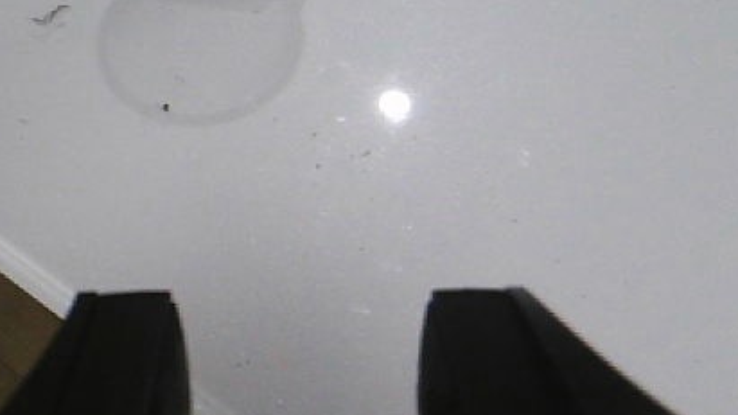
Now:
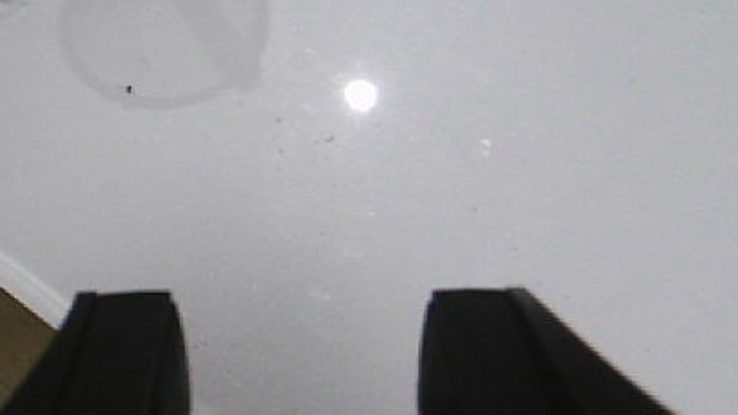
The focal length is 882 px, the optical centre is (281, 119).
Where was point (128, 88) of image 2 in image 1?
[164, 106]
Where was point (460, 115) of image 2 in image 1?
[497, 125]
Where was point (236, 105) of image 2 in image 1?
[271, 120]
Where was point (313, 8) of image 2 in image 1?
[345, 21]
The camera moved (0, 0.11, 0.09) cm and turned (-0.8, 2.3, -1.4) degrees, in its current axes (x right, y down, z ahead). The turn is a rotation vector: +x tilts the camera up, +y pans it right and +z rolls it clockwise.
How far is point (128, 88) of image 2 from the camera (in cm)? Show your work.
In image 1: (164, 106)
Lens distortion: small
Corrected for the turn = (164, 106) rotated by (0.8, -2.3, 1.4) degrees = (128, 90)
Shift in y = 90 - 88 = 2 px, too small to triangulate
Depth by eye ≈ 37.6 cm
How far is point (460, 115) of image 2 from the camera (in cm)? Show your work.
In image 1: (497, 125)
Lens distortion: small
Corrected for the turn = (497, 125) rotated by (0.8, -2.3, 1.4) degrees = (460, 117)
Shift in y = 117 - 115 = 2 px, too small to triangulate
Depth by eye ≈ 37.6 cm
